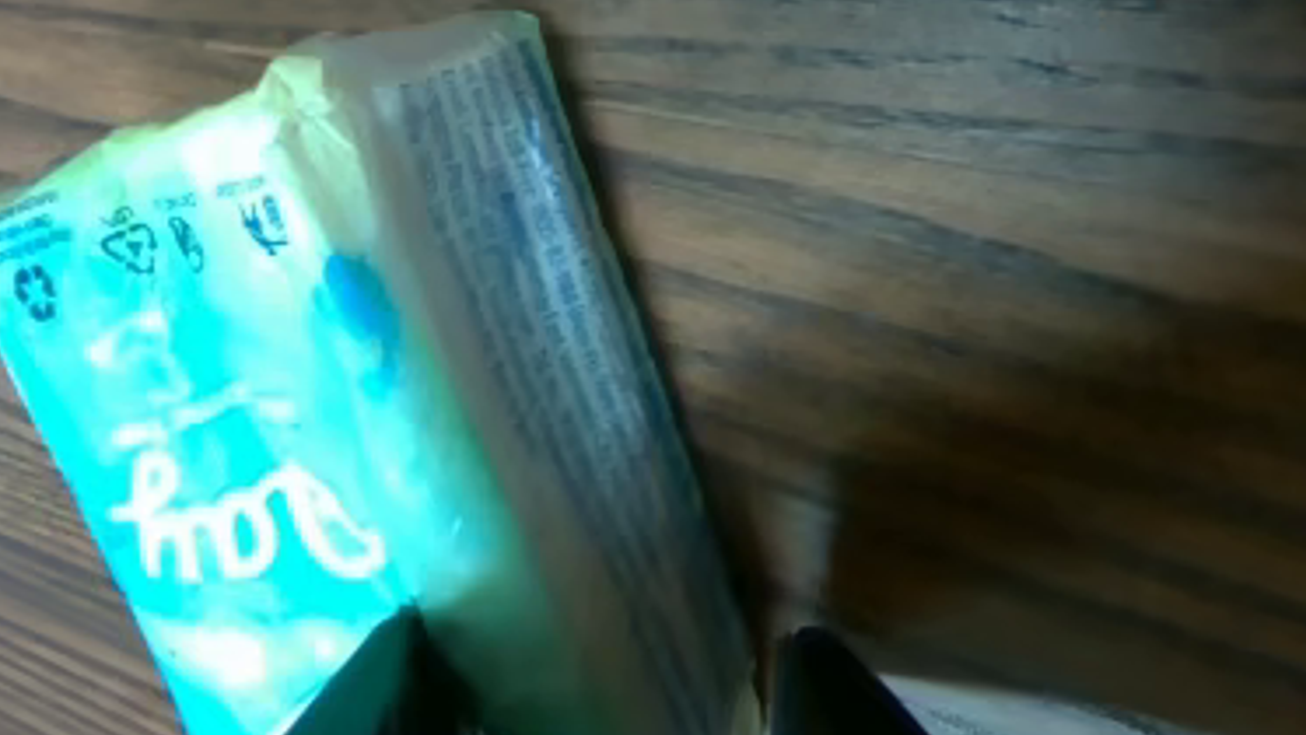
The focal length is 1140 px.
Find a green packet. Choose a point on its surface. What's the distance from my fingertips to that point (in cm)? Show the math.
Where the fingertips would meet: at (639, 682), depth ≈ 9.5 cm
Green packet: at (295, 292), depth ≈ 7.9 cm
Ahead = object depth − fingertip depth = 7.9 − 9.5 = -1.6 cm
Right of the fingertips ≈ -2.4 cm
Down from the fingertips ≈ -3.3 cm
Distance = √(ahead² + right² + down²) = √((-1.6)² + (-2.4)² + (-3.3)²) = 4.4 cm
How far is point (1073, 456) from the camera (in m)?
0.086
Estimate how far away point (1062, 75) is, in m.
0.078
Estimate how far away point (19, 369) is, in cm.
9.5
